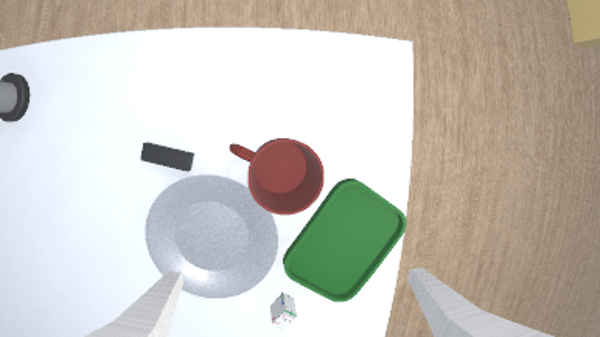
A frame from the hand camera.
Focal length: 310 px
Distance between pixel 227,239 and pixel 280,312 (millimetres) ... 146 millimetres
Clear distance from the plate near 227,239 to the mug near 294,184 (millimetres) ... 8 millimetres
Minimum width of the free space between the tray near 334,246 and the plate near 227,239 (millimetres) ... 15 millimetres
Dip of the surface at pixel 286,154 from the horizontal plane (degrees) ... 1 degree
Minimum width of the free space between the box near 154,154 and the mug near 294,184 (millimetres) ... 63 millimetres
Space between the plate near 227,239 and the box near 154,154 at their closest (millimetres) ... 7 millimetres
